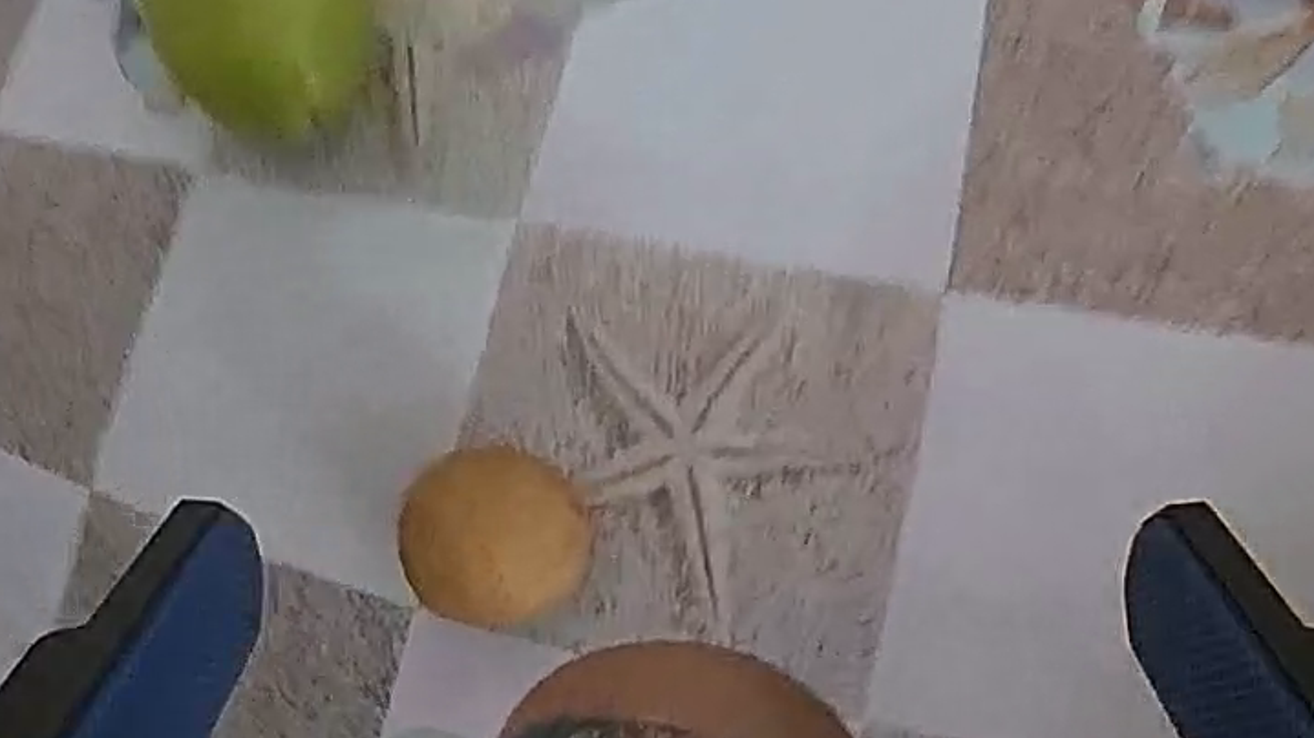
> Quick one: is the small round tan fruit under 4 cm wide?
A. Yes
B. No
A.
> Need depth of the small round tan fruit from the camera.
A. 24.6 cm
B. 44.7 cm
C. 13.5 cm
C.
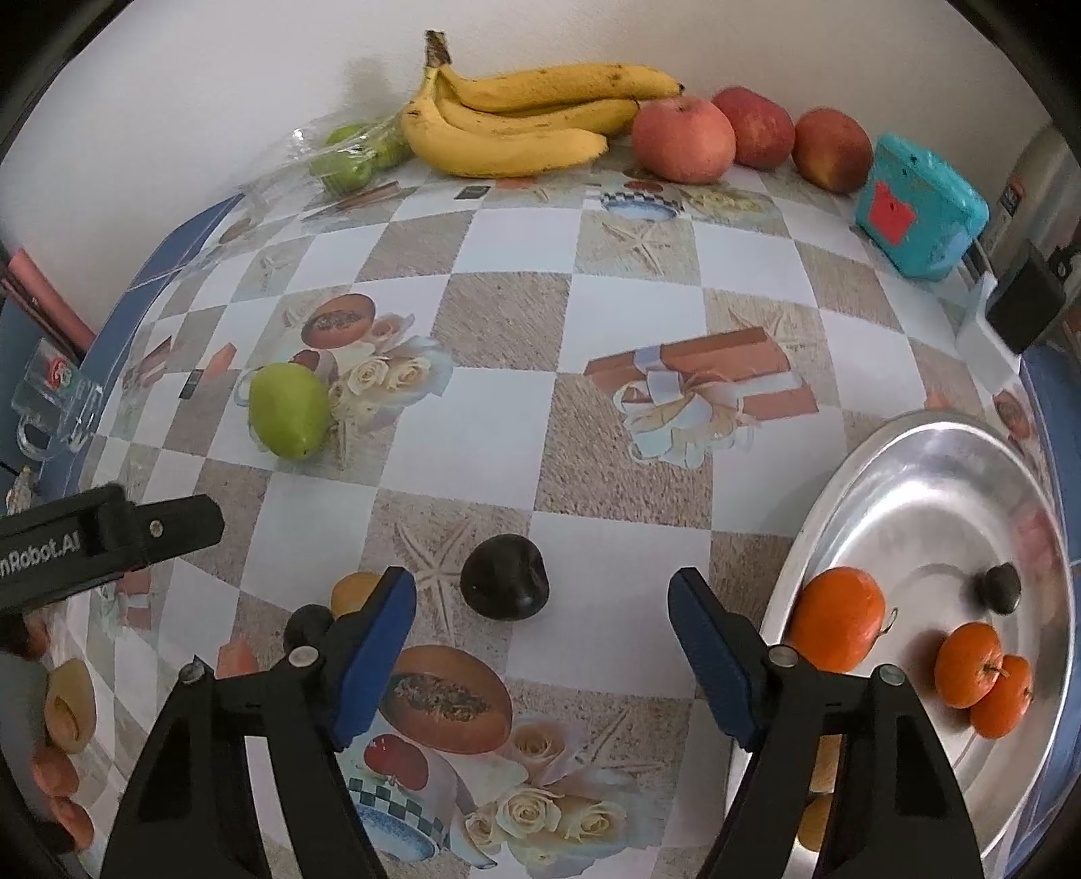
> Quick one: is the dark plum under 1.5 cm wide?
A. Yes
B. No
B.
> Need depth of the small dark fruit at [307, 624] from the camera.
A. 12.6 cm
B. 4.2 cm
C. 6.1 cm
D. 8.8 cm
A.
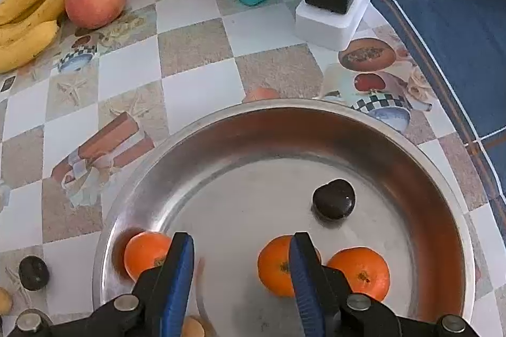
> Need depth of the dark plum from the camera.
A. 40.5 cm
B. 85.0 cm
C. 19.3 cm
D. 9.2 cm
C.
